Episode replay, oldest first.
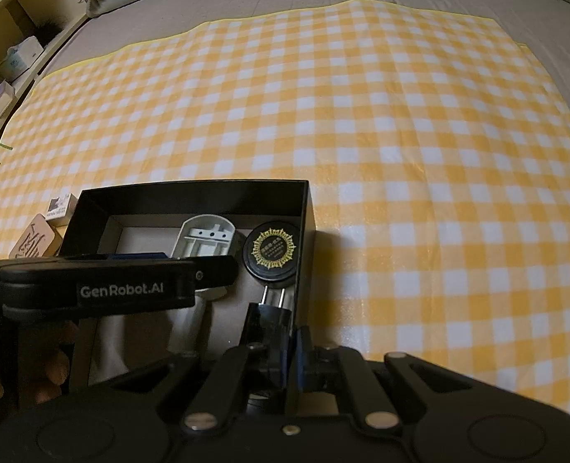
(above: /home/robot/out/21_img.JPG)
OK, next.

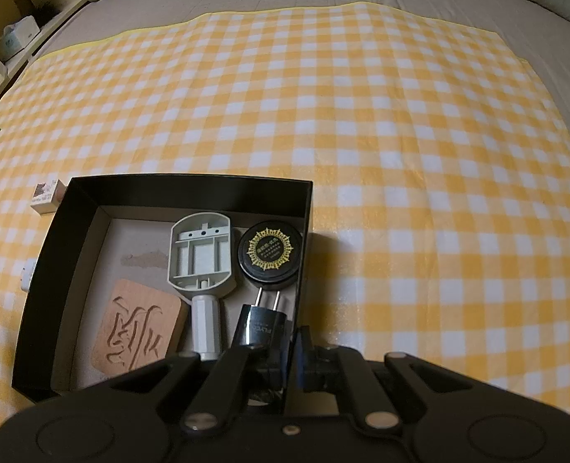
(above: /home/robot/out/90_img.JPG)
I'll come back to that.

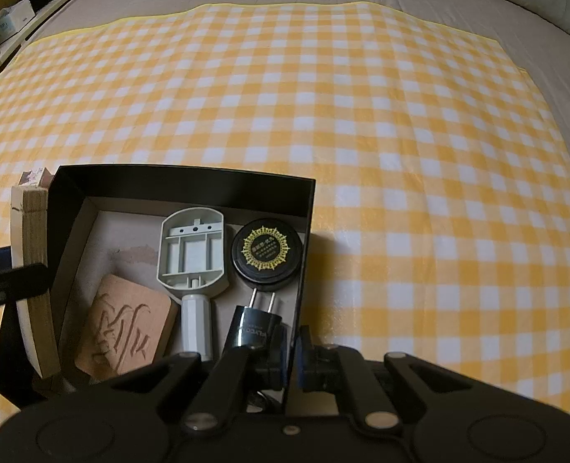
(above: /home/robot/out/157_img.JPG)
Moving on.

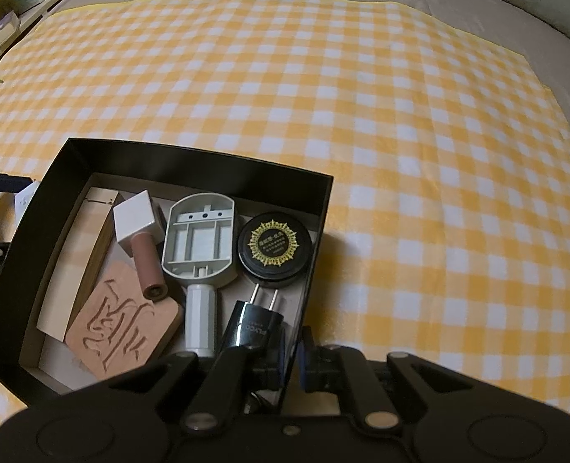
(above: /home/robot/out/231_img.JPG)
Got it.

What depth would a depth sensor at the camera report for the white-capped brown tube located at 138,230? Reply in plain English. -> Measured from the camera, the white-capped brown tube located at 138,230 is 191 mm away.
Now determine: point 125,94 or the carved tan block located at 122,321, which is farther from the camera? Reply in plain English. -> Looking at point 125,94 and the carved tan block located at 122,321, the one further back is point 125,94.
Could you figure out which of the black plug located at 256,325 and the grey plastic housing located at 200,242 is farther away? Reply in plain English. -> Out of the black plug located at 256,325 and the grey plastic housing located at 200,242, the one further from the camera is the grey plastic housing.
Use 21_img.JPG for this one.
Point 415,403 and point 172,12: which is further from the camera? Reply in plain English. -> Comparing point 415,403 with point 172,12, the object at greater depth is point 172,12.
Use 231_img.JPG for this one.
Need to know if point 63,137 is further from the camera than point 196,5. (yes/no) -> no
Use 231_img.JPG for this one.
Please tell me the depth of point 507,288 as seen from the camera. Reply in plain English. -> The distance from the camera to point 507,288 comes out to 200 mm.
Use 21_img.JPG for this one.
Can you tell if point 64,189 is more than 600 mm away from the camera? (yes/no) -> no
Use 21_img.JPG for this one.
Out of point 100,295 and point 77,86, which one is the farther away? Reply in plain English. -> Depth comparison of point 100,295 and point 77,86: the farther is point 77,86.
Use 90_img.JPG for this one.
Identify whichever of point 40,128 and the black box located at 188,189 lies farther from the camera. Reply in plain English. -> Of point 40,128 and the black box located at 188,189, the one sitting further away is point 40,128.
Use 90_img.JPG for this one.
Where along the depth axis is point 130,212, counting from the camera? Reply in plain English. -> In camera coordinates, point 130,212 has a depth of 258 mm.
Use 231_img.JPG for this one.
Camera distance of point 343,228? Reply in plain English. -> The scene depth at point 343,228 is 222 mm.
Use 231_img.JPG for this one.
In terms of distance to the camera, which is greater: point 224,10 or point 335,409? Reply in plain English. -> Of point 224,10 and point 335,409, the more distant from the viewpoint is point 224,10.
